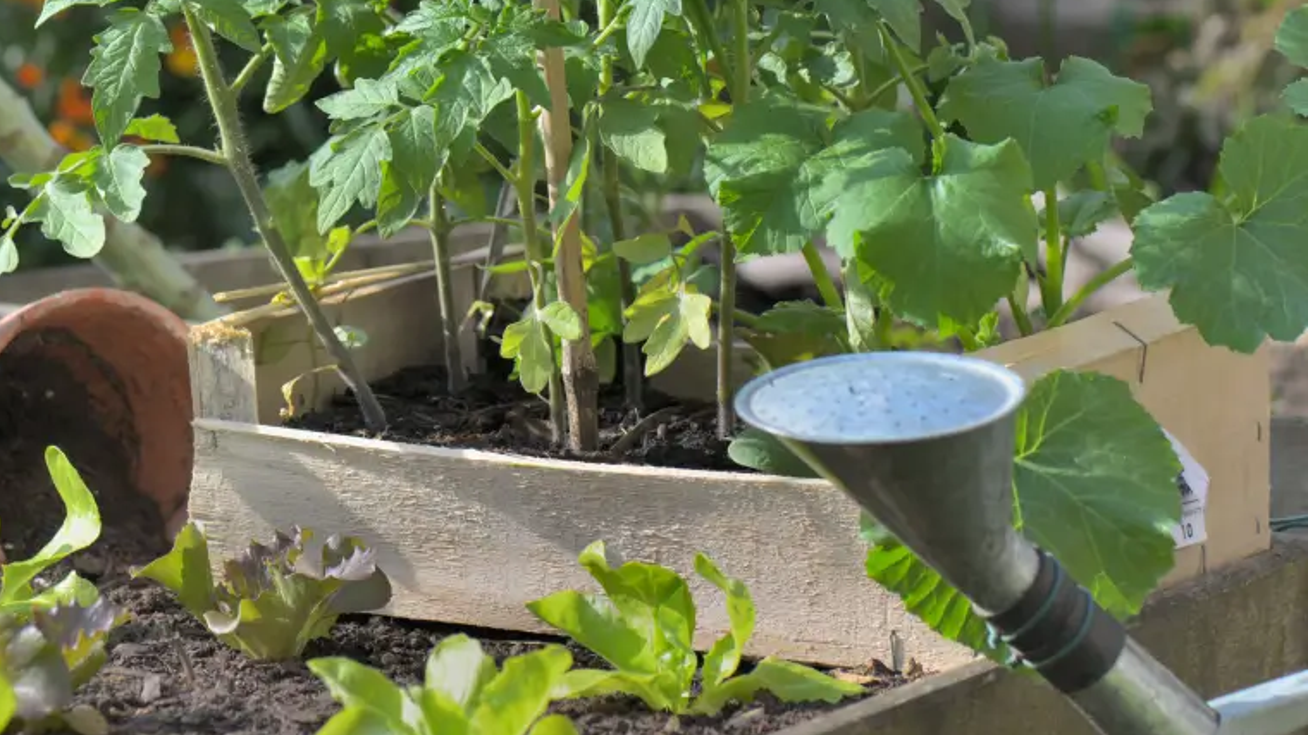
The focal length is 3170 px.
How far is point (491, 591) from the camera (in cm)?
132.4
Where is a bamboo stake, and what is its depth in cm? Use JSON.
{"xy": [549, 59], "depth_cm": 131.7}
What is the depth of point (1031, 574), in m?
1.107
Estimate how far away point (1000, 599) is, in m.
1.106
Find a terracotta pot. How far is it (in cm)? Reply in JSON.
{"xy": [80, 384], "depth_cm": 155.6}
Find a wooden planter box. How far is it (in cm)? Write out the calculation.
Pixel: (656, 515)
Edges: (191, 489), (1267, 489)
Apparent size = 1267 - 191 = 1076 px
Physical size ≈ 45.2 cm
Distance = focal length · physical size / apparent size = 3170 · 45.2 / 1076 = 133.2 cm
